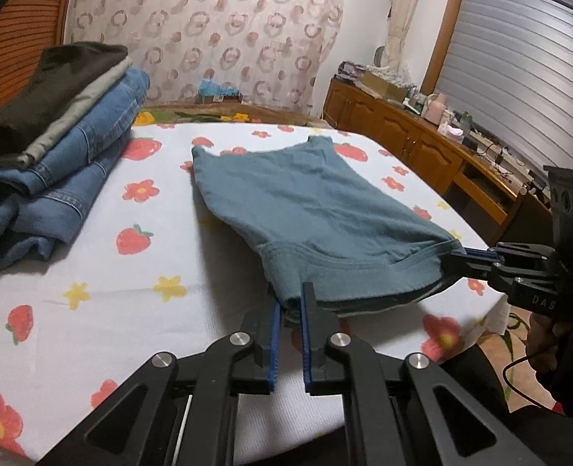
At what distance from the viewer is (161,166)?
0.934 feet

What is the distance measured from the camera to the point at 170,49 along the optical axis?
1.445 metres

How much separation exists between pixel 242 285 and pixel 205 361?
125mm

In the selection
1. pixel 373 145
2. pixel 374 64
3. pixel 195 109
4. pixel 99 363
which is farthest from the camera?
pixel 374 64

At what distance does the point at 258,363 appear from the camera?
7.0 centimetres

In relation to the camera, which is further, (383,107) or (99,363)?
(383,107)

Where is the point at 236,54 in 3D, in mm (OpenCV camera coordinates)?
(-410, -1443, 1662)

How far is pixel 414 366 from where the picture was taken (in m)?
0.061

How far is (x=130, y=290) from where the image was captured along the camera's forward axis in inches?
6.29

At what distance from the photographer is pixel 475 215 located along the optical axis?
112.0 centimetres

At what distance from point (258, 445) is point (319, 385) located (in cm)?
9.1

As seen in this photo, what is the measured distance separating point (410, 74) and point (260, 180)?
216.0cm

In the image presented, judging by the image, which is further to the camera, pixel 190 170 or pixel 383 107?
pixel 383 107

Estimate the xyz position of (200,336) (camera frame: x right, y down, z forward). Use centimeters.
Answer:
(-5.7, 6.8, 15.2)

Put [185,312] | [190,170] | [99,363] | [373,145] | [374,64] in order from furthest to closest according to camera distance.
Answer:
[374,64], [373,145], [190,170], [185,312], [99,363]

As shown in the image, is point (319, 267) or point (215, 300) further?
point (215, 300)

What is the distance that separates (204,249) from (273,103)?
219.1cm

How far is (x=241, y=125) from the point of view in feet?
1.436

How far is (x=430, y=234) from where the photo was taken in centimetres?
17.5

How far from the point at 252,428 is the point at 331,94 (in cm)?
242.8

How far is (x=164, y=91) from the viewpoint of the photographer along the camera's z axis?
65.02 inches

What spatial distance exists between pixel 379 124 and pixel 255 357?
1825mm

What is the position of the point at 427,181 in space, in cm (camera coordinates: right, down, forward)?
(82.3, -30.3, 130.5)
